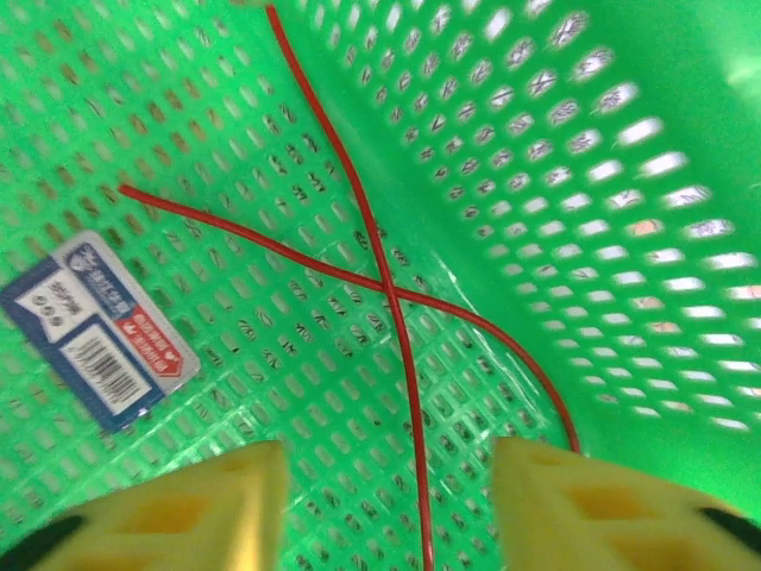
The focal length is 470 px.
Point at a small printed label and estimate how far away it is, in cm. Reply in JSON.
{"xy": [80, 308], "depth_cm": 13.7}
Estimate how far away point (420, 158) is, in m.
0.140
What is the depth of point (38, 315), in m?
0.136
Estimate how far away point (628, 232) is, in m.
0.098
